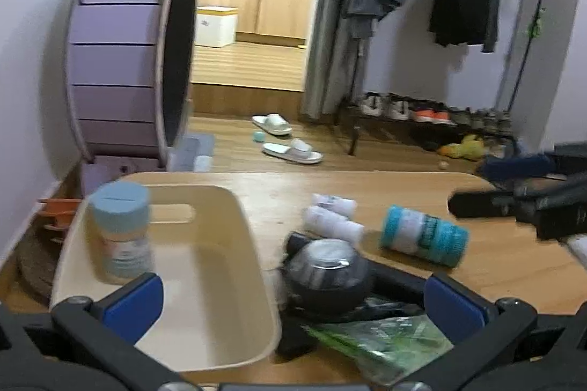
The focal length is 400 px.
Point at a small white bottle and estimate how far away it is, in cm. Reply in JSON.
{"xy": [340, 205], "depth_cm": 44.7}
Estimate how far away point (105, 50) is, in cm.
93.7
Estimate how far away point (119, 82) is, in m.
0.98
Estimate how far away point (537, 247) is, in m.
0.46
